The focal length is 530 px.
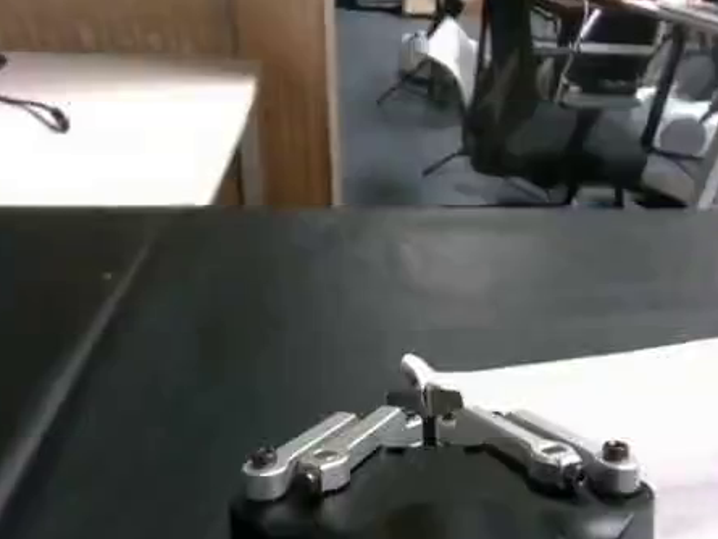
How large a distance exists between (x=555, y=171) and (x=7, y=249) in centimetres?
143.1

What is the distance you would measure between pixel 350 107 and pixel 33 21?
2269 mm

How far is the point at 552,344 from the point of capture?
1.238 feet

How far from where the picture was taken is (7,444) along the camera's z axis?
12.69 inches

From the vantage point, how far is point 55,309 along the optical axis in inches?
16.54

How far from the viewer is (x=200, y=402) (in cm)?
34.4

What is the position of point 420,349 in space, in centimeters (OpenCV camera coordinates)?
(4.4, 5.7, 37.7)

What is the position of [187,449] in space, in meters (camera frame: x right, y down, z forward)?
(-0.098, 0.104, 0.316)

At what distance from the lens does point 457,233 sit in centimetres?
49.9

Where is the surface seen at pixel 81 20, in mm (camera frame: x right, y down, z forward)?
(-572, -517, 1142)

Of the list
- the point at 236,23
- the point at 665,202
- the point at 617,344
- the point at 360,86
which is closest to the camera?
the point at 617,344

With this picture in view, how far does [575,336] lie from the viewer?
1.256ft

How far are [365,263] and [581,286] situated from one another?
0.602 feet

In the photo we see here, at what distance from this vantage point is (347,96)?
3.435m

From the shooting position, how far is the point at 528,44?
4.862 feet

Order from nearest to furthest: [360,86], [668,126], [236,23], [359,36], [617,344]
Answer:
[617,344] < [236,23] < [668,126] < [360,86] < [359,36]

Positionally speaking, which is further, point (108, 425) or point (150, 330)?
point (150, 330)

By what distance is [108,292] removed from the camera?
43.6 centimetres

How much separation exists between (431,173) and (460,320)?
2191 mm

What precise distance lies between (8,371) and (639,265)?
1.616 ft

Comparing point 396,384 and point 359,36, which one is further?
point 359,36

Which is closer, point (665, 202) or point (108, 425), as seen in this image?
point (108, 425)

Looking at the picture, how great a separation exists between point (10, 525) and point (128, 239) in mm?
271
